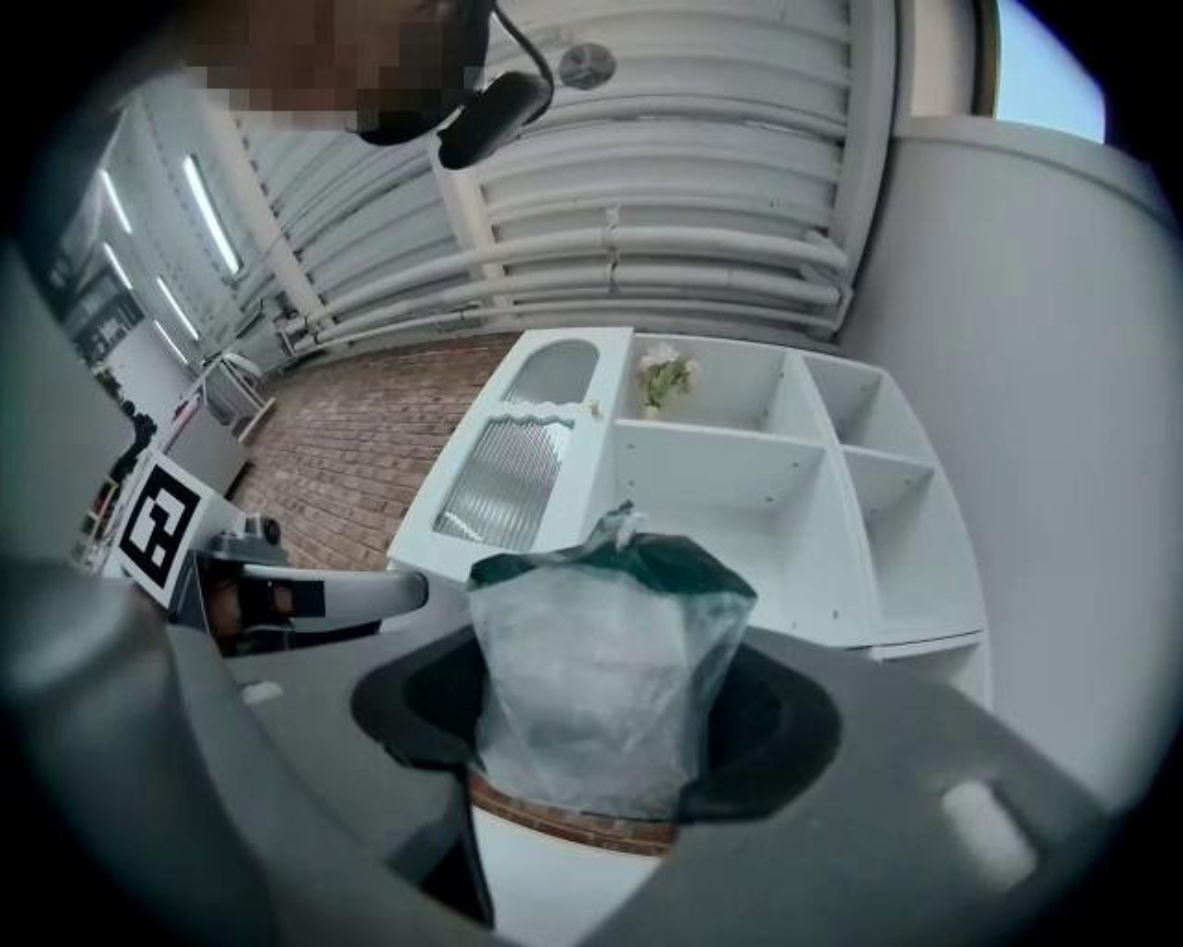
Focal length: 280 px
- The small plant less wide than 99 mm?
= No
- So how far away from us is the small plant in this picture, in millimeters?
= 637
